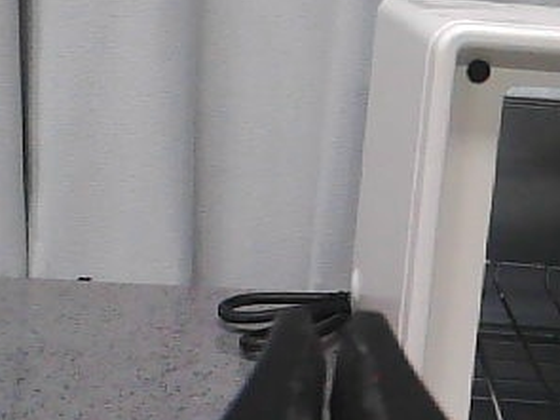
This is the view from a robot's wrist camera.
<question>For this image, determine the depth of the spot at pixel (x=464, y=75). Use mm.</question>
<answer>312 mm</answer>
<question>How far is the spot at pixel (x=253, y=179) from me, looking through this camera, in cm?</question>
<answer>62.7 cm</answer>
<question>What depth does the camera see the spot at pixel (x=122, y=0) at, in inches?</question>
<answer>23.1 in</answer>
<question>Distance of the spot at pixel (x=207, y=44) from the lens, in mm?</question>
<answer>606 mm</answer>
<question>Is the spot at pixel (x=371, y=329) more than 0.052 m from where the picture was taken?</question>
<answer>yep</answer>
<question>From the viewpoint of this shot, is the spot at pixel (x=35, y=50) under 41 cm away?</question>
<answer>nope</answer>
